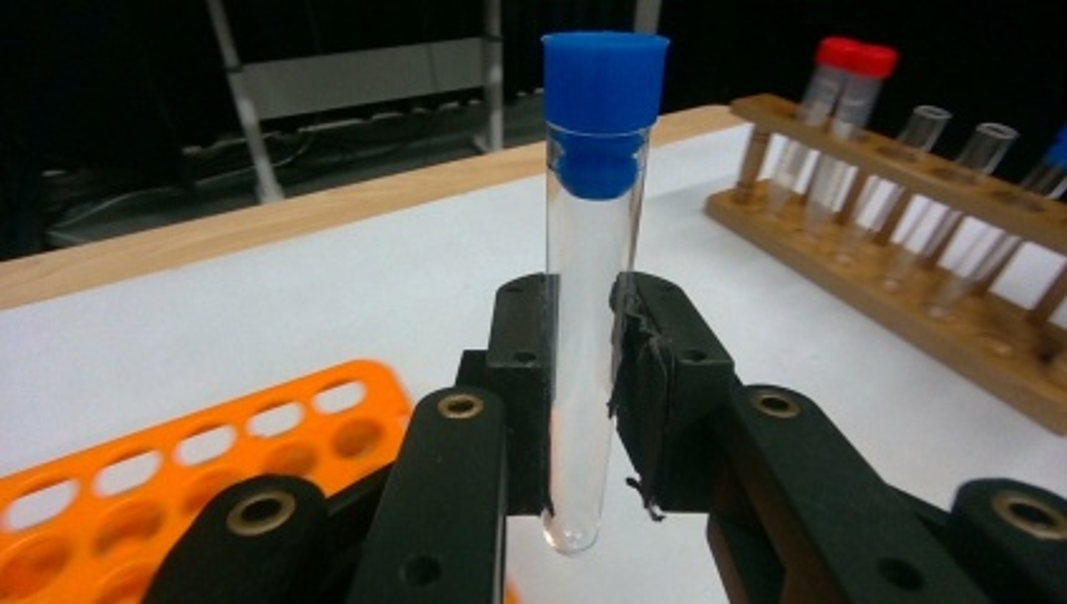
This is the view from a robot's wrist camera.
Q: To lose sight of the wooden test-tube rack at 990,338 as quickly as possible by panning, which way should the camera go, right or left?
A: Left.
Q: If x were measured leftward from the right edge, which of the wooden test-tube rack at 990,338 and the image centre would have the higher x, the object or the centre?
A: The centre.
